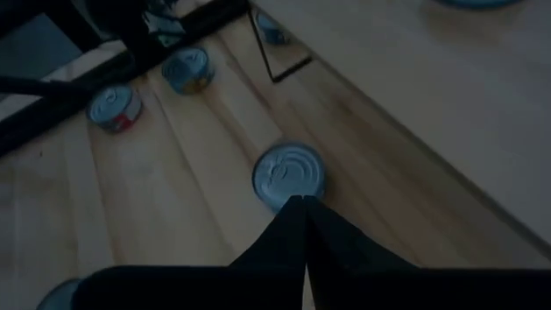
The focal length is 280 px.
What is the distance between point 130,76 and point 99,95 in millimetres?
77

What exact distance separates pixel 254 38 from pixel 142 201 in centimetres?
34.5

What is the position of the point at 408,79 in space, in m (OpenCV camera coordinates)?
(0.103, -0.059, 0.219)

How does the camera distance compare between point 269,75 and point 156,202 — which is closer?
point 156,202

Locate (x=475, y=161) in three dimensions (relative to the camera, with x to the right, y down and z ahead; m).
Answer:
(0.124, 0.004, 0.175)

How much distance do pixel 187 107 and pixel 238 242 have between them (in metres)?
0.253

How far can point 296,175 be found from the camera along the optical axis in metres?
0.328

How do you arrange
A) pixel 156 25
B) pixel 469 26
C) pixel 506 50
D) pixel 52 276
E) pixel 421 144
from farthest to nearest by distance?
1. pixel 156 25
2. pixel 52 276
3. pixel 469 26
4. pixel 506 50
5. pixel 421 144

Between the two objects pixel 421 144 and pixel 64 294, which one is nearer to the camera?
pixel 421 144

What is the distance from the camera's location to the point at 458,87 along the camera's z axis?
0.673 feet

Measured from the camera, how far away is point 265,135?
40.7cm

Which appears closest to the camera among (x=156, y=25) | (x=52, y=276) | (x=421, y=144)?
(x=421, y=144)

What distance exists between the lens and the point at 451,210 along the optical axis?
30.0 cm

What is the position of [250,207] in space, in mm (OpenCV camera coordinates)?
(-31, 65, 354)

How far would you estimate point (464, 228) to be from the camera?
0.945 feet

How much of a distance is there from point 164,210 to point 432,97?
33.7 cm

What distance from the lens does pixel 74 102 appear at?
0.531 metres

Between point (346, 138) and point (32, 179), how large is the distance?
0.515m

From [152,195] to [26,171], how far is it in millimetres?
274

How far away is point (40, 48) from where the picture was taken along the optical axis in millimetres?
842

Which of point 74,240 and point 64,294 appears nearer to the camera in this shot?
point 64,294

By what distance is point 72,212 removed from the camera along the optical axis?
1.361 ft

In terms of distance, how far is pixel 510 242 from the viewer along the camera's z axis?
0.273 m
